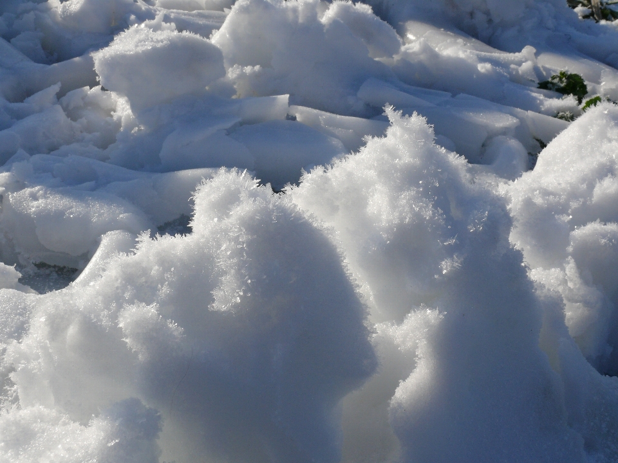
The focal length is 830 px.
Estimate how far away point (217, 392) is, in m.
0.504
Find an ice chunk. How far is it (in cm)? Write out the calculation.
Position in the image: (157, 65)
Edge pixels: (95, 67), (223, 62)
Apparent span = √((223 - 95)² + (67 - 62)²) = 128 px
True span ≈ 11.8 cm
Distance = focal length · true span / apparent span = 830 · 11.8 / 128 = 76.5 cm
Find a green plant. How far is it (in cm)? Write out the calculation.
Position in the image: (566, 85)
Edge pixels: (539, 81), (587, 89)
Apparent span = √((587 - 539)² + (89 - 81)²) = 49 px
True span ≈ 5.1 cm
Distance = focal length · true span / apparent span = 830 · 5.1 / 49 = 86.4 cm
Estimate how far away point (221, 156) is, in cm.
72.9
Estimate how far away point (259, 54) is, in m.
0.833
